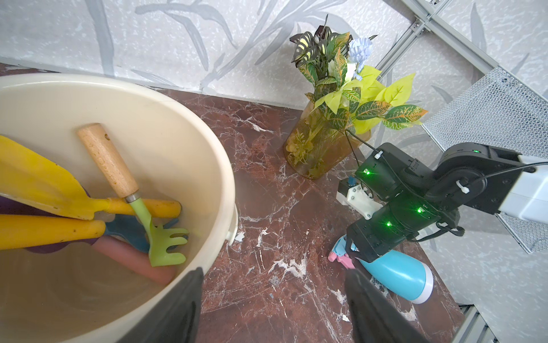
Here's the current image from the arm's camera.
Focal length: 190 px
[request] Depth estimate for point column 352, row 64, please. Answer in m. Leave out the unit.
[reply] 0.386
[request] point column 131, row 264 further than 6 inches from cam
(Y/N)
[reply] Y.
